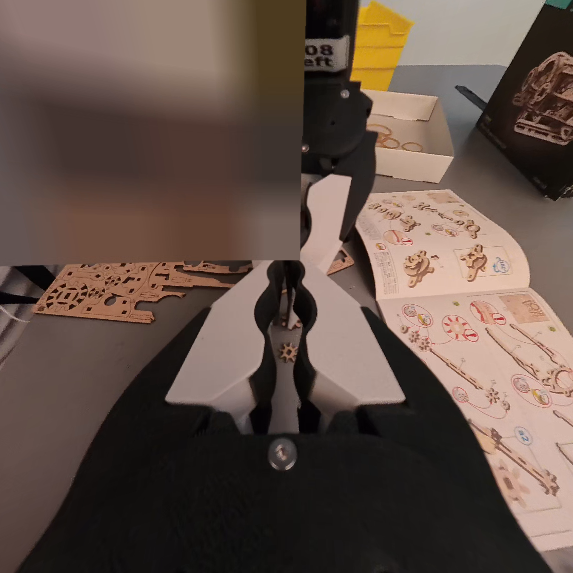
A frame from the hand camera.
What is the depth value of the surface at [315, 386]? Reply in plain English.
Seen from the camera, the surface at [315, 386] lies at a depth of 0.069 m.
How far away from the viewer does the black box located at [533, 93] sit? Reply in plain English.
The range from the camera to the black box located at [533, 93] is 0.300 m.
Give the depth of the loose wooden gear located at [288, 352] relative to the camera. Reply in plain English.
The loose wooden gear located at [288, 352] has a depth from the camera of 0.182 m.
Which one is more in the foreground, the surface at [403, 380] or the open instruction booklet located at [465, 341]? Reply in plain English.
When the surface at [403, 380] and the open instruction booklet located at [465, 341] are compared by distance to the camera, the closer is the surface at [403, 380].
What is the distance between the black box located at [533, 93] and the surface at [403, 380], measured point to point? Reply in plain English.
The distance of the black box located at [533, 93] from the surface at [403, 380] is about 0.448 m.
